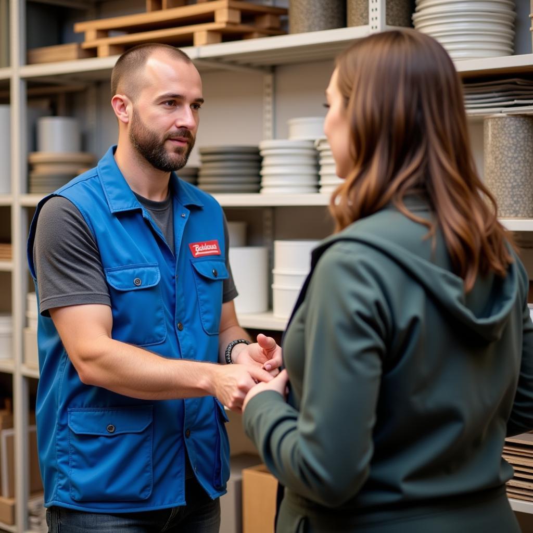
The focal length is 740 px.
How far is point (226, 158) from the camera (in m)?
2.521
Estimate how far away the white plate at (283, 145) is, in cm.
238.8
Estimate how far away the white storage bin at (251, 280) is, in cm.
254.7
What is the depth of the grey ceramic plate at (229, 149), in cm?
251.0
